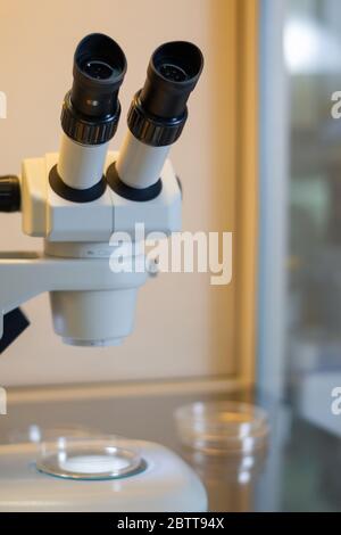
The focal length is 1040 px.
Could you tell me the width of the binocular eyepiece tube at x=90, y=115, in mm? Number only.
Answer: 43
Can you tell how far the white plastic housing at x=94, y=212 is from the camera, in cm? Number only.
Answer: 83.5
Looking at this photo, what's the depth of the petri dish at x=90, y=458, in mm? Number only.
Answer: 913
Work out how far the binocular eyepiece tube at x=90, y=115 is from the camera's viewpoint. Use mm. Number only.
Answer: 788
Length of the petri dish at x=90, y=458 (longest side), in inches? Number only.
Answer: 3.6
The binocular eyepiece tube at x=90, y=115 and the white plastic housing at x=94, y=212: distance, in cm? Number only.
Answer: 8.5
